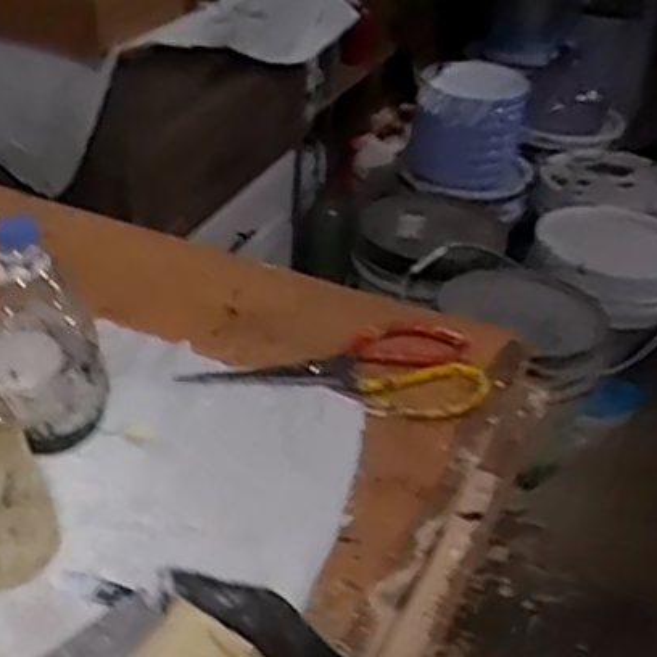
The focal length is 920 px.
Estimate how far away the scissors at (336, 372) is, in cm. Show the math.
Edges: (176, 376), (481, 403)
Actual size across the view ≈ 24.9 cm
Apparent size = √((481 − 176)² + (403 − 376)²) = 306 px
Distance = focal length × actual size / apparent size = 920 × 24.9 / 306 = 74.9 cm
